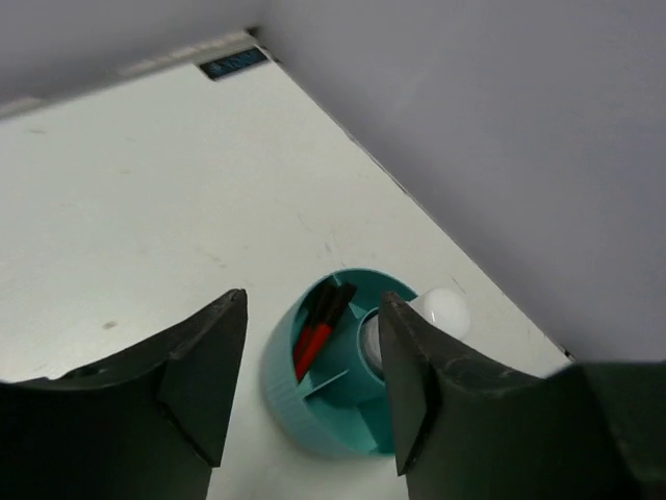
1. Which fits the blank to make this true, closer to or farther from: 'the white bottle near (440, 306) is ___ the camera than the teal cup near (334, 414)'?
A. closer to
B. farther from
A
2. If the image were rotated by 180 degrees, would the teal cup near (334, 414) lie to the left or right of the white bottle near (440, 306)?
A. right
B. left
A
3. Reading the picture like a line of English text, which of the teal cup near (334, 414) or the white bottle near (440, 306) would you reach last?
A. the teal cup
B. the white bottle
B
